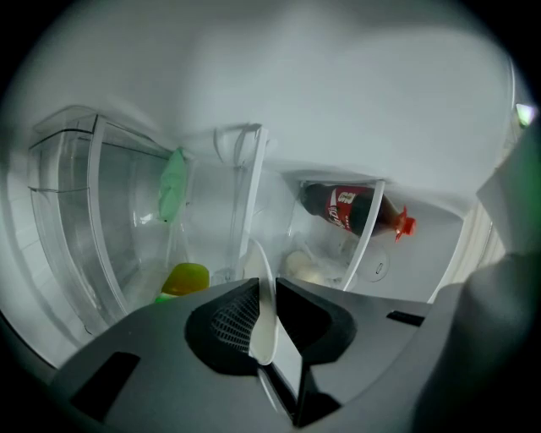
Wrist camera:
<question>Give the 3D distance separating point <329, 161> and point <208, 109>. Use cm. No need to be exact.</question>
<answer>16 cm</answer>
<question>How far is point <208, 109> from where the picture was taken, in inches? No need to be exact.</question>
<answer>About 3 in.</answer>
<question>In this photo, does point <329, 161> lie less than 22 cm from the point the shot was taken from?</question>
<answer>yes</answer>
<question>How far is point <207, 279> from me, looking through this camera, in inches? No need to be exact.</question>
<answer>13 in, roughly.</answer>
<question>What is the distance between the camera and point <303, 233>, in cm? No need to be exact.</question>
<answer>It's roughly 47 cm from the lens.</answer>
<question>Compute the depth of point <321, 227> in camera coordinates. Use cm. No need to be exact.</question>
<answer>Looks like 48 cm.</answer>
